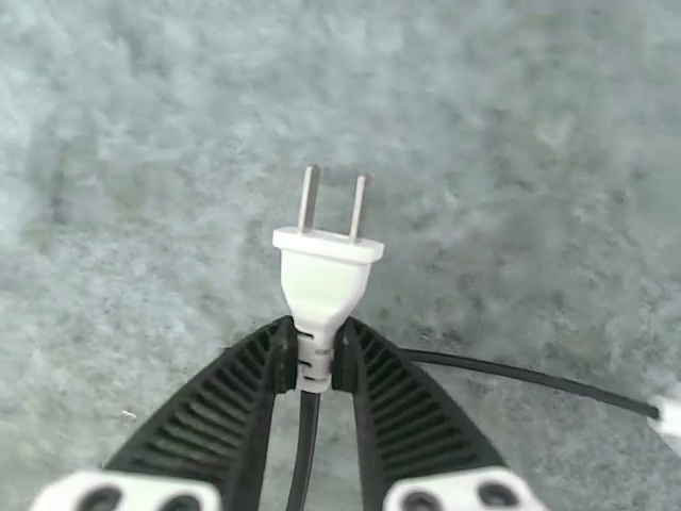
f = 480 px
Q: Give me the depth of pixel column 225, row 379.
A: 10.2 centimetres
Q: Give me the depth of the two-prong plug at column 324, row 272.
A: 11.2 centimetres
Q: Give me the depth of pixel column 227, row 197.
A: 13.8 centimetres
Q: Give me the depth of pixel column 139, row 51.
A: 13.4 centimetres
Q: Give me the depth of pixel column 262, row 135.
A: 13.7 centimetres
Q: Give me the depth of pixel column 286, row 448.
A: 14.8 centimetres
